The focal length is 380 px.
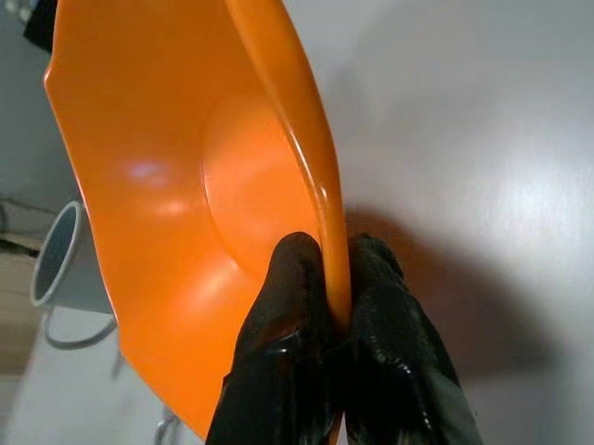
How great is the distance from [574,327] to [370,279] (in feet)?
0.294

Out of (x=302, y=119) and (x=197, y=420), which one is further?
(x=197, y=420)

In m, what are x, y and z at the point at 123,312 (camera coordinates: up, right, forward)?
(-0.050, -0.092, 0.198)

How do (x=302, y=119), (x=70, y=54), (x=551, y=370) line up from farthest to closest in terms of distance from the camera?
(x=70, y=54) > (x=551, y=370) > (x=302, y=119)

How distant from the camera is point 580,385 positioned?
0.363 ft

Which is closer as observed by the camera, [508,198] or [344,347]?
[344,347]

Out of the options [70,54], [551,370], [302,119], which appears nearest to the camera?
[302,119]

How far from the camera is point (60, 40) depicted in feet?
0.515

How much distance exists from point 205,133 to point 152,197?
0.157ft

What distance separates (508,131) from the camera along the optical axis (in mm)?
151

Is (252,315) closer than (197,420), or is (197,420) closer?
(252,315)

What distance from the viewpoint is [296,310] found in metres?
0.063

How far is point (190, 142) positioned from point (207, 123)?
1.6 centimetres

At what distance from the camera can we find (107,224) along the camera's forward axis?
0.201 m

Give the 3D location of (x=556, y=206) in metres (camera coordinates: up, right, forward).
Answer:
(0.004, 0.090, 0.131)

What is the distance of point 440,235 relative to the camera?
0.162 meters

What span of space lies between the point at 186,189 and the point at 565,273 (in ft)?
0.565

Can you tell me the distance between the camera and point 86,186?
196 millimetres

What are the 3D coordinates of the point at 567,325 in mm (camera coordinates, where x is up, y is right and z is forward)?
(-34, 85, 118)

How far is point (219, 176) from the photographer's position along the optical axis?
0.189 m

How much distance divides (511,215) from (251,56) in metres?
0.119

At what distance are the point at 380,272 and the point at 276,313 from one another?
0.071 feet

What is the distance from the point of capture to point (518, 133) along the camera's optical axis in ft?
0.482
